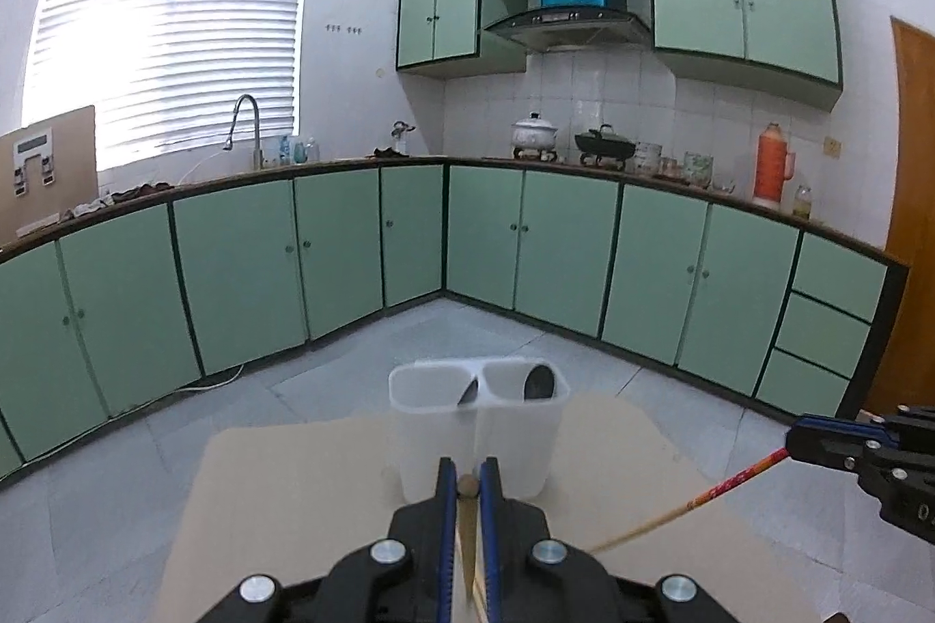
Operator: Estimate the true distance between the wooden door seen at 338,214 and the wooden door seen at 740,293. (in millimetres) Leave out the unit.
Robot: 1626
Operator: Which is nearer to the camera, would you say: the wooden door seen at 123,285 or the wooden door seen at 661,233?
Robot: wooden door seen at 123,285
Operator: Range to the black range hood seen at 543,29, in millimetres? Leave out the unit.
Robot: 1475
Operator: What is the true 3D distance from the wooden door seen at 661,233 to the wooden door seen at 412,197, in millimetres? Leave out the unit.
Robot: 1166
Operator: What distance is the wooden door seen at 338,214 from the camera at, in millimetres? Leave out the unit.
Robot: 1613
